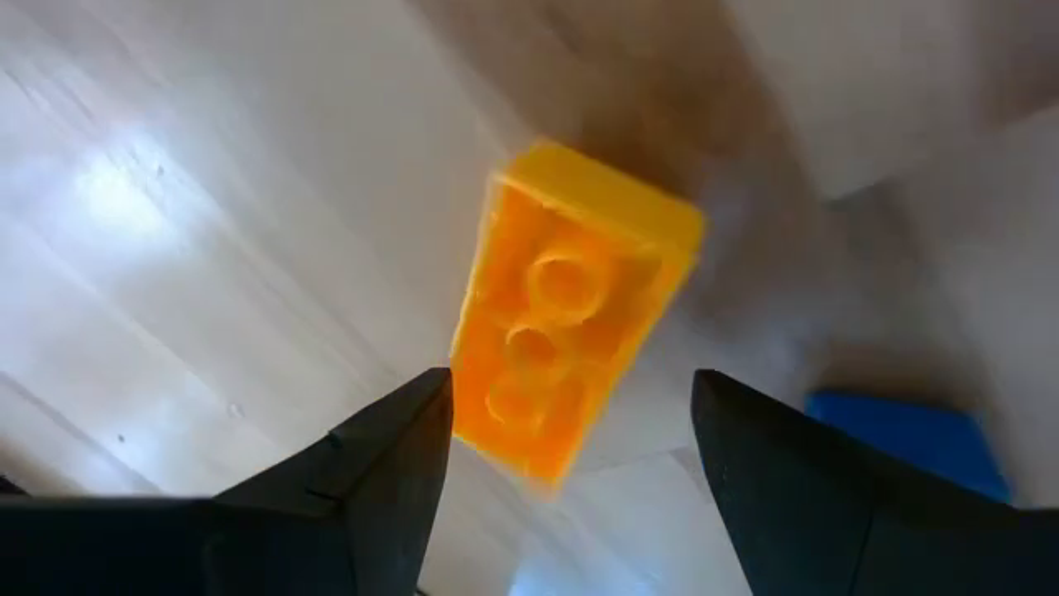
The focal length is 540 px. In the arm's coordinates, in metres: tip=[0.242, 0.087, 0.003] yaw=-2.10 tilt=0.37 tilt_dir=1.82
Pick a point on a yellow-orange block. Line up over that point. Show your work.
Yellow-orange block: pixel (563, 315)
Where the gripper would land: (582, 396)
Offset right in the image ≈ -0.003 m
Offset up in the image ≈ 0.026 m
Image right, in the arm's axes = (cos(yaw), sin(yaw)) = (cos(-2.10), sin(-2.10)) = (-0.505, -0.863)
Image up, in the arm's axes = (-sin(yaw), cos(yaw)) = (0.863, -0.505)
Move = offset right * image right + offset up * image up = -0.003 * (-0.505, -0.863) + 0.026 * (0.863, -0.505) = (0.024, -0.011) m
Goal = tip + move = (0.242, 0.087) + (0.024, -0.011) = (0.266, 0.076) m
Length of the move = sqrt(0.024^2 + (-0.011)^2) = 0.026 m
Lined up to begin with (within 0.02 m)? 0.026 >= 0.02, so no
